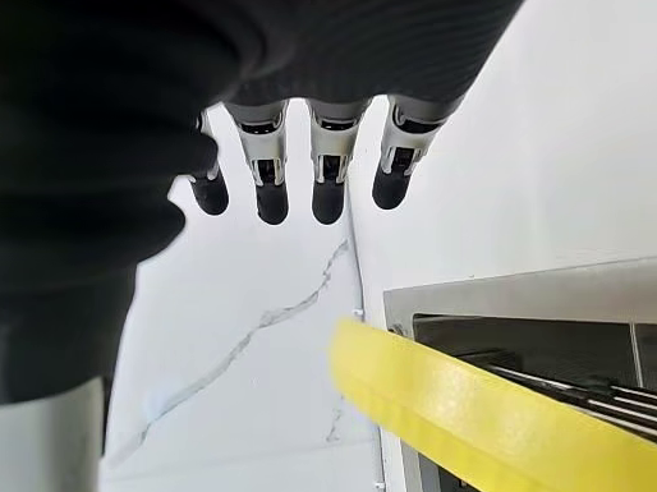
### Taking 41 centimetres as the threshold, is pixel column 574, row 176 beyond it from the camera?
No.

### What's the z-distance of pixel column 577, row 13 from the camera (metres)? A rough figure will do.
0.18 metres.

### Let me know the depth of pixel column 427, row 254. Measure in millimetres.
330 millimetres.

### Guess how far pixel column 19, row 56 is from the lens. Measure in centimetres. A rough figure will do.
4 centimetres.

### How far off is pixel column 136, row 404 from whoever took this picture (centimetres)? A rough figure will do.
43 centimetres.

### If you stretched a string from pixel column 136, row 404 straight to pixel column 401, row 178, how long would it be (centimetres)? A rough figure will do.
43 centimetres.

